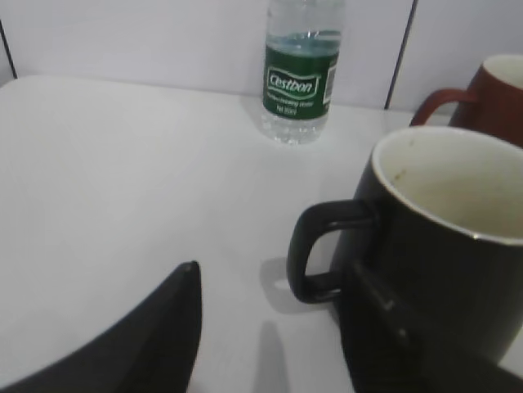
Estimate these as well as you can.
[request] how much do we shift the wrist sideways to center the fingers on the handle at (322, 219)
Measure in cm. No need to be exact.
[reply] right by 2
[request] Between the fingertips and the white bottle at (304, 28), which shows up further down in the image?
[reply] the fingertips
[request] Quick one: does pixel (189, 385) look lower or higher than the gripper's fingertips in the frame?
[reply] lower
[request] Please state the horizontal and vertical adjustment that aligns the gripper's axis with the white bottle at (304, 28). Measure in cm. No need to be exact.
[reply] right by 3 and up by 8
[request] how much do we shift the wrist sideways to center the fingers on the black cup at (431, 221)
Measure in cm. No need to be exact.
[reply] right by 6
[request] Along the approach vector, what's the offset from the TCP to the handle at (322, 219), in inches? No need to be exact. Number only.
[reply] 2
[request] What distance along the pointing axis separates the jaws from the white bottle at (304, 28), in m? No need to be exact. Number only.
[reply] 0.22
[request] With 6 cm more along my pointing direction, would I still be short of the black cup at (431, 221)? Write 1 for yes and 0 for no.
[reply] 0
